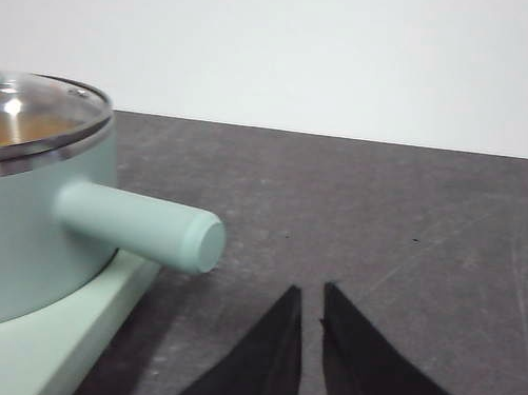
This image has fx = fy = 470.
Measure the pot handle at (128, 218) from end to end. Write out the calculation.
Actual size ≈ 8.7 cm
Opposite edges: (59, 195), (222, 250)
Size in pixels = sqrt((222 - 59)^2 + (250 - 195)^2) = 172 px
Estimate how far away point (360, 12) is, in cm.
67.7
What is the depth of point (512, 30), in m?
0.665
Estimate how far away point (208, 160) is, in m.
0.608
